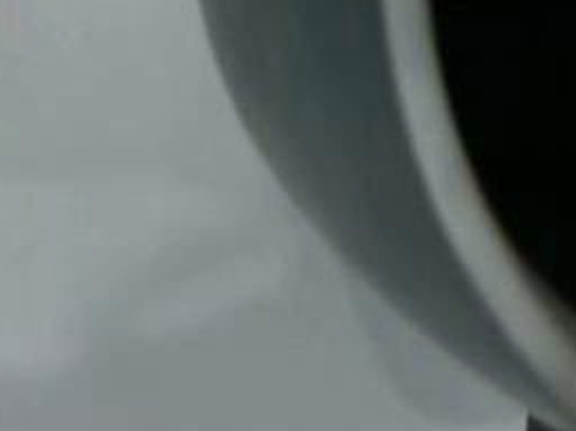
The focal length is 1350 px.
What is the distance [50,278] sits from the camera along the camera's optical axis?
177mm

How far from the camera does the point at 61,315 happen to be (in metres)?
0.178

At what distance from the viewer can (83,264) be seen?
0.177 meters

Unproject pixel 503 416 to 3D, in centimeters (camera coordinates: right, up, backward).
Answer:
(3.0, -2.8, -19.1)

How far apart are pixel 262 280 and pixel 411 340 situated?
22 millimetres

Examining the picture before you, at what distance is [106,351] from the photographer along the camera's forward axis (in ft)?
0.591

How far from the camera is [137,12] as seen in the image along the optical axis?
17.0cm

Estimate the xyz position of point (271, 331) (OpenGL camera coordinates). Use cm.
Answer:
(-0.2, -1.6, -18.3)

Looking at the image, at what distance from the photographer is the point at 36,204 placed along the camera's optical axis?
0.572 feet

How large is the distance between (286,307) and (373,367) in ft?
0.049

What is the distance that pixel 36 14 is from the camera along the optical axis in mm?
169

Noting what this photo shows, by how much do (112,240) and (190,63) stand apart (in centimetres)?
2.5

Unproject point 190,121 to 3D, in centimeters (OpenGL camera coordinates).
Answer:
(-1.3, 1.2, -17.5)

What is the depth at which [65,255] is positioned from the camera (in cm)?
17.6

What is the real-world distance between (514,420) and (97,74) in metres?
0.075

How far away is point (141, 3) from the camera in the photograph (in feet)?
0.558
